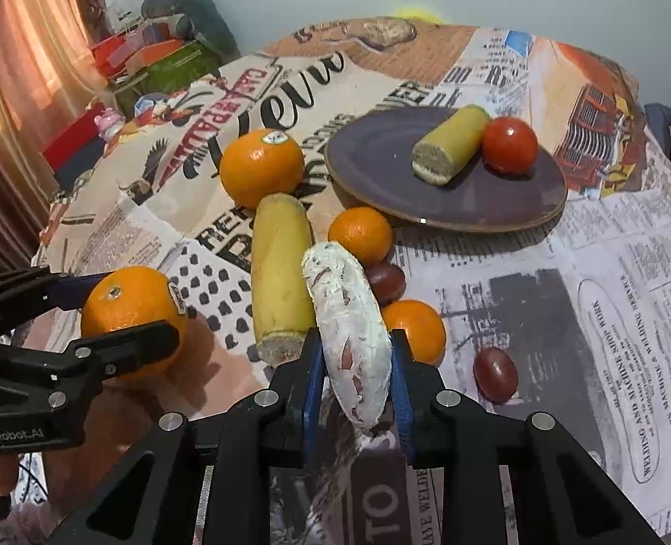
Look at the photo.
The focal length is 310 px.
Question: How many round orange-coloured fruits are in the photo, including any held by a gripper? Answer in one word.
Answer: Four

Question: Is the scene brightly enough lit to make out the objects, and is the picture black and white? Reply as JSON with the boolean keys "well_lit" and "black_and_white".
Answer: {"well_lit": true, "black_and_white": false}

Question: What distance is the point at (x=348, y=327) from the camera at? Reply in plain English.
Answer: 10.5 centimetres from the camera.

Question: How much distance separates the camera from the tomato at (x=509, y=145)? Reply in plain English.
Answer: Looks like 19.6 centimetres.

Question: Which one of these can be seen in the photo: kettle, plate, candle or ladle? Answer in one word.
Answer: Plate

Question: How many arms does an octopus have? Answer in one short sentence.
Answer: An octopus has eight arms.

